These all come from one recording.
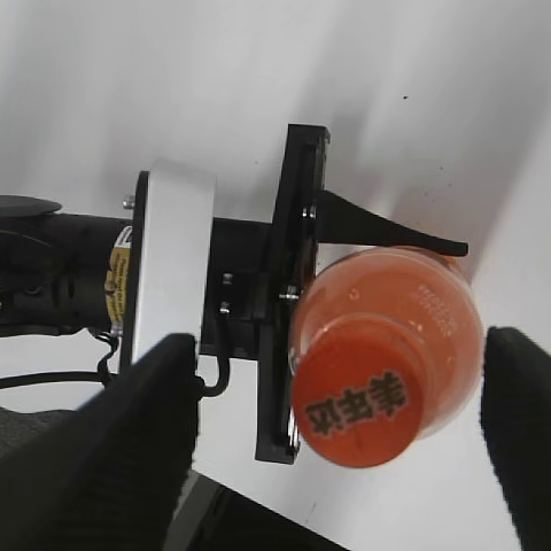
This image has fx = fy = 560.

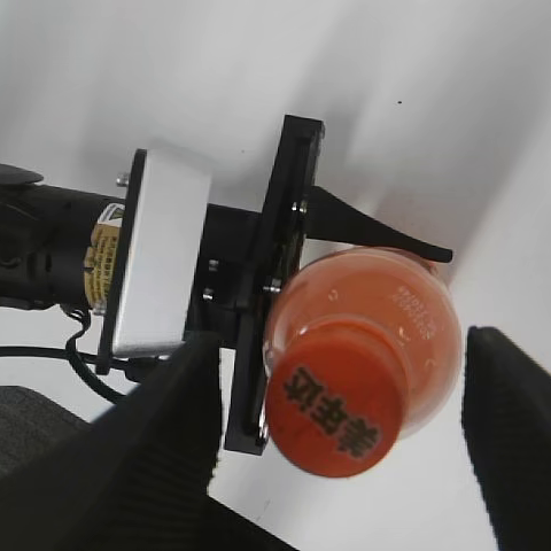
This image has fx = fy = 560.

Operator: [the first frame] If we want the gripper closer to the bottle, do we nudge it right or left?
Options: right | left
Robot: right
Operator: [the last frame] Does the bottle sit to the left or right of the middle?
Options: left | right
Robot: right
